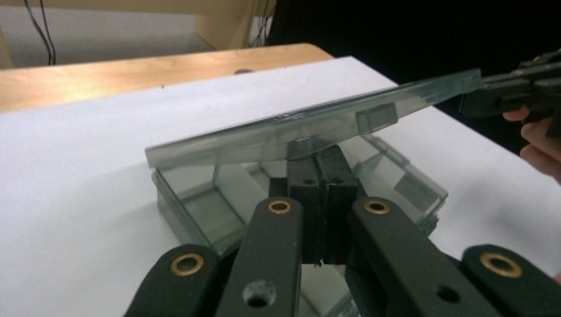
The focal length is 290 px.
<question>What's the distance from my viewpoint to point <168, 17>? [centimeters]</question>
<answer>Its depth is about 222.8 centimeters.</answer>
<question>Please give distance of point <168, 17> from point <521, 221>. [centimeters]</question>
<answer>Close to 251.5 centimeters.</answer>
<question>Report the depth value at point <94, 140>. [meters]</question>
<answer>Its depth is about 0.230 meters.</answer>
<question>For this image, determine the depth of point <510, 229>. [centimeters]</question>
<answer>30.3 centimeters from the camera.</answer>
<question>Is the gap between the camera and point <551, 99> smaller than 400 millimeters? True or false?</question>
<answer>True.</answer>
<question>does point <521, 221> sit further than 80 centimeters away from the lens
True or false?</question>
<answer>False.</answer>
